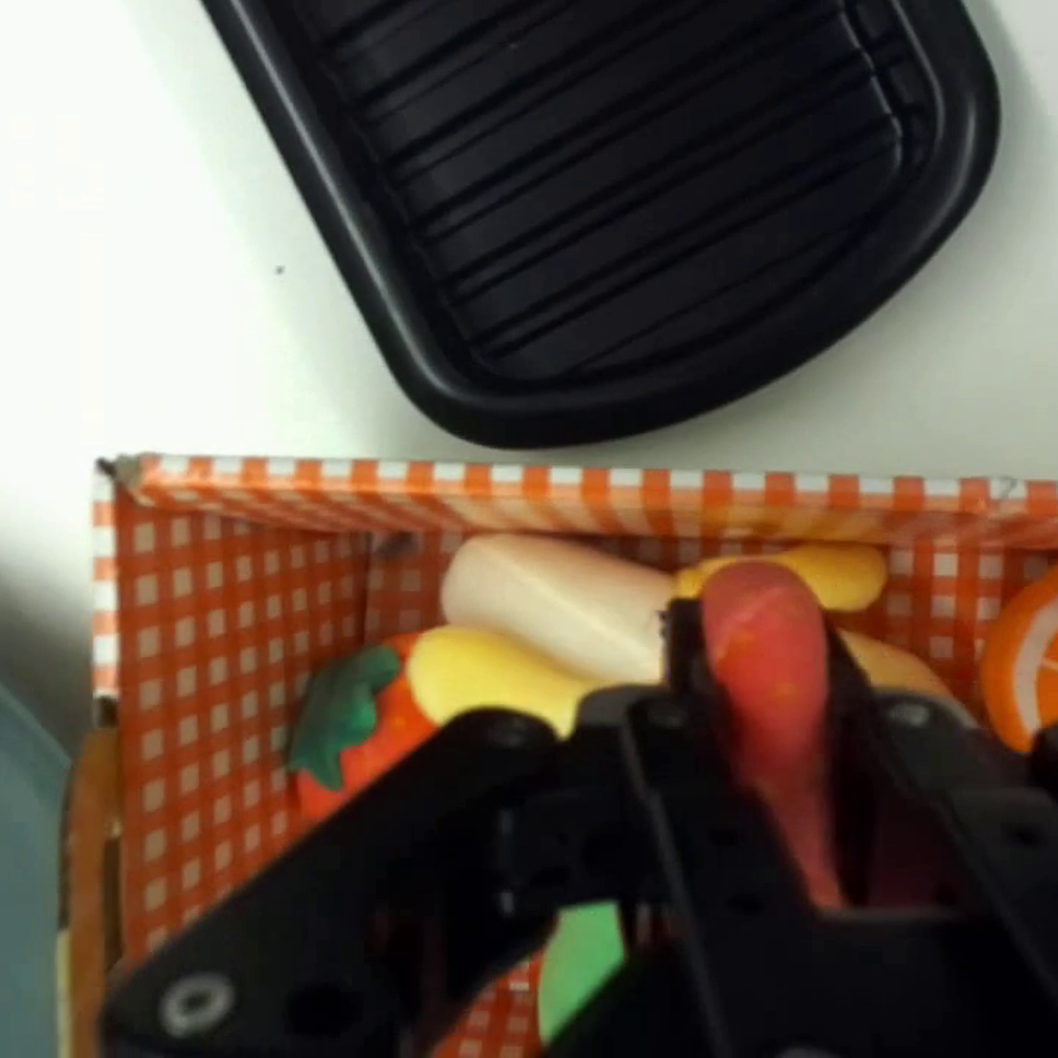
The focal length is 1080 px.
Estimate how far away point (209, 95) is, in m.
0.299
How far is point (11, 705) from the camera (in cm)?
28.6
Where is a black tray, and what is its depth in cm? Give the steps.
Pixel: (637, 183)
Edges: (319, 222), (957, 222)
Size in the image = 957 - 319 = 638 px
Physical size ≈ 15.1 cm
Depth = focal length · physical size / size in the image = 1080 · 15.1 / 638 = 25.6 cm
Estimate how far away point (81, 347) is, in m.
0.313
